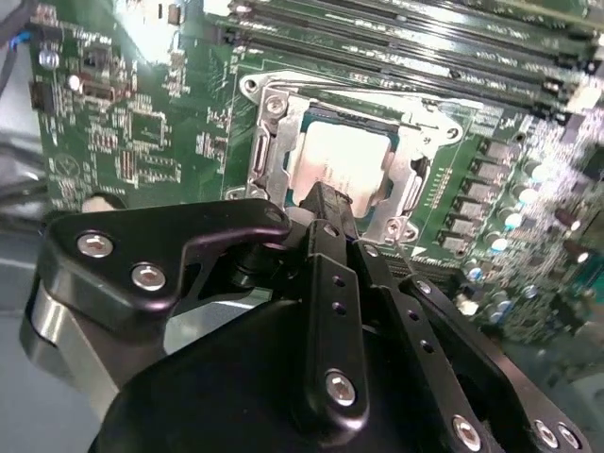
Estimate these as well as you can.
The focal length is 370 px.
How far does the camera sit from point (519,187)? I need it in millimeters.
183 millimeters
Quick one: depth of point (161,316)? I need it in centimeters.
6.8 centimeters
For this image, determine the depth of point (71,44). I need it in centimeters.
15.9 centimeters
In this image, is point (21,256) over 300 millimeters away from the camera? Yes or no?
no
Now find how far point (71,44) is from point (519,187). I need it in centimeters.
21.6 centimeters
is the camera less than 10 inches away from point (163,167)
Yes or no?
yes
